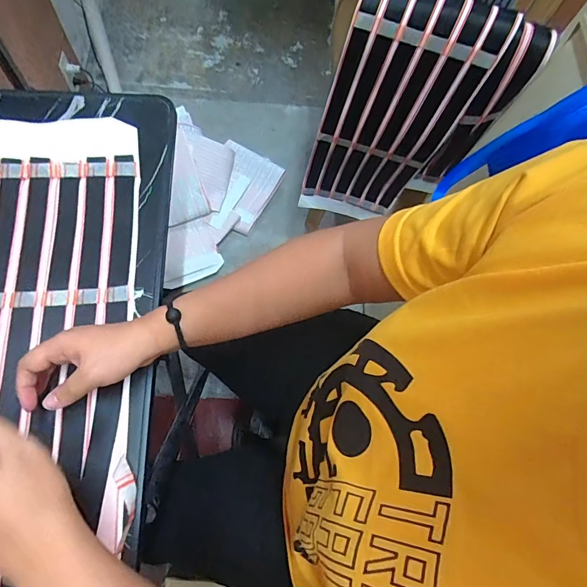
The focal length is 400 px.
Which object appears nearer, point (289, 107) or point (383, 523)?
point (383, 523)

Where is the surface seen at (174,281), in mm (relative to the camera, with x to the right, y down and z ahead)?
(-354, -33, 1141)

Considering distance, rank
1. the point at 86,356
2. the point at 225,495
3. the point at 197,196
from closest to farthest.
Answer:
the point at 86,356, the point at 225,495, the point at 197,196

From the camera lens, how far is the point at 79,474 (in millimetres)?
378

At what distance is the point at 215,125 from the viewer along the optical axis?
139.9cm

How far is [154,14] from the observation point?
163.5cm

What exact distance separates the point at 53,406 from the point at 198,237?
88.6 centimetres

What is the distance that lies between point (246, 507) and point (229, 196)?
950 millimetres

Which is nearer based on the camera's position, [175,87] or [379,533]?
[379,533]

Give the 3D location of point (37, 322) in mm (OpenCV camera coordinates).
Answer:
(-290, 33, 425)

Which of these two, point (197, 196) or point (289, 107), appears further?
point (289, 107)

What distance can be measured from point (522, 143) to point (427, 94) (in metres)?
0.191

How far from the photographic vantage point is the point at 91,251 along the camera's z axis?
47.1cm

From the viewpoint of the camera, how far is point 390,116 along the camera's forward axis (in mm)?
730

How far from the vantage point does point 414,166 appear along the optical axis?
31.54 inches

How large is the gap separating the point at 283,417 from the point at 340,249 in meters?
0.339

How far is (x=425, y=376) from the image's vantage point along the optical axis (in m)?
0.266

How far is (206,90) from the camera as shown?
151.8 centimetres

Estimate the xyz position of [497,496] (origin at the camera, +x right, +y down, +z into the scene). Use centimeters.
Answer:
(10.3, 10.4, 21.0)

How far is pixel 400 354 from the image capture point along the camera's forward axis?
0.923 feet

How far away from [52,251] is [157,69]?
1.353m

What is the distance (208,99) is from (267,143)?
30.5 cm

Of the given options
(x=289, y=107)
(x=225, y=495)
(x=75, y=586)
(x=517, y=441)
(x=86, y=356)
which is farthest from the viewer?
(x=289, y=107)
